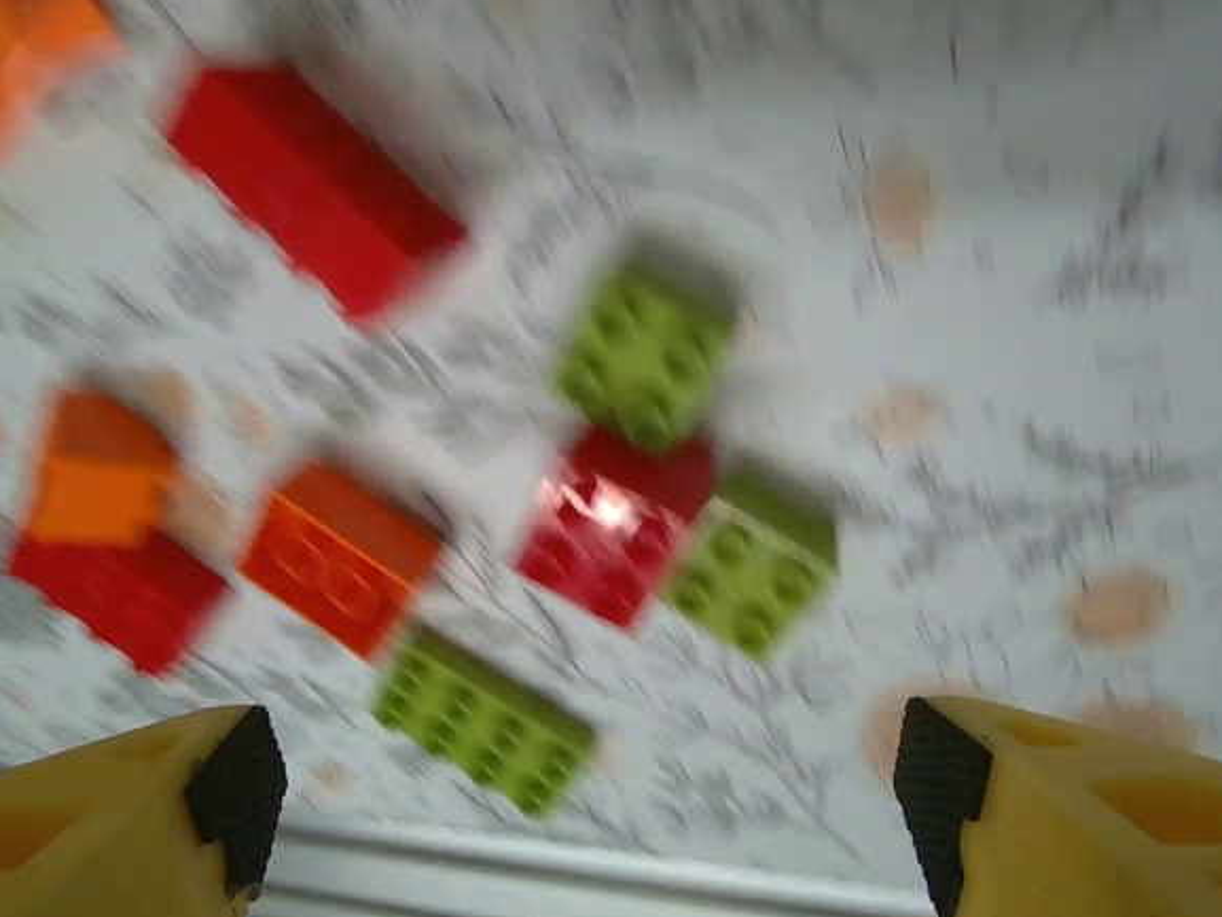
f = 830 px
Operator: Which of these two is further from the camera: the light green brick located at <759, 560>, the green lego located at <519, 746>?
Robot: The green lego.
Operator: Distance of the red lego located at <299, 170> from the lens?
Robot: Around 16.8 centimeters.
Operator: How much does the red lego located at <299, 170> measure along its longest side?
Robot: Around 6.0 centimeters.
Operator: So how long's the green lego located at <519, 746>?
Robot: Around 6.0 centimeters.
